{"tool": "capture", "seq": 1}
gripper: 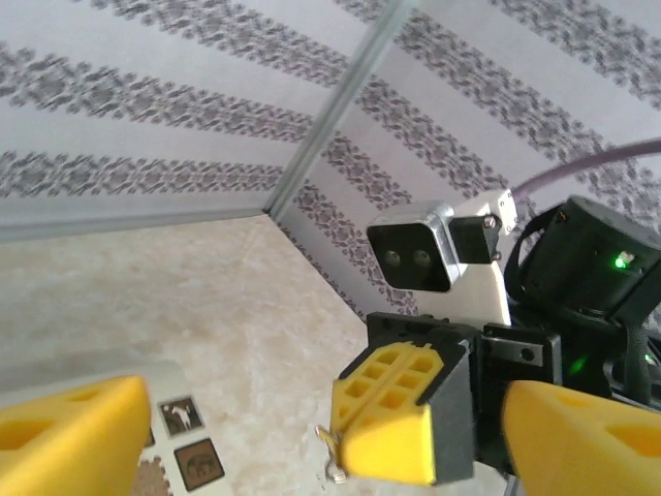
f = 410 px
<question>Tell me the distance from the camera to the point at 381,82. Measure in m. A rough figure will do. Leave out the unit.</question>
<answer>0.81</answer>
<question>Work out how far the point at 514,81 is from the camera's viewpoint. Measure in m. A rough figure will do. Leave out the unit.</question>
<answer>0.68</answer>
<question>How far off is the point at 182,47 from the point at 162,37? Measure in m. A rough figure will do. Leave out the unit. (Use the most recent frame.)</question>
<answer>0.03</answer>
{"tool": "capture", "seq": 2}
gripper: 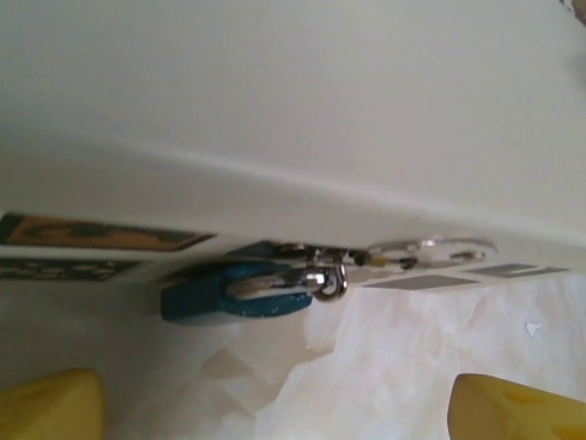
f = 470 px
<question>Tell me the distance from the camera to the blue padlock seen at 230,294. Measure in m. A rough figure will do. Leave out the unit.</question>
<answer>0.08</answer>
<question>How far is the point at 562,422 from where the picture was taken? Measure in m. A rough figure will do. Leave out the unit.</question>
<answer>0.07</answer>
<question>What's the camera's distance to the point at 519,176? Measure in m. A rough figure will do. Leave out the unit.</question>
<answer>0.06</answer>
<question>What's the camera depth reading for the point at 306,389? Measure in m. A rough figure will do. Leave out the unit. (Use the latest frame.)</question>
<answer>0.14</answer>
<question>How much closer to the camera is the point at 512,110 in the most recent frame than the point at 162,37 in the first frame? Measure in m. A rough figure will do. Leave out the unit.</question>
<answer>0.46</answer>
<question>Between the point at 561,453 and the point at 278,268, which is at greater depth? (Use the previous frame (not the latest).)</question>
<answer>point at 278,268</answer>
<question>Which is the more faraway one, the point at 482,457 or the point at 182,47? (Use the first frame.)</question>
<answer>point at 182,47</answer>
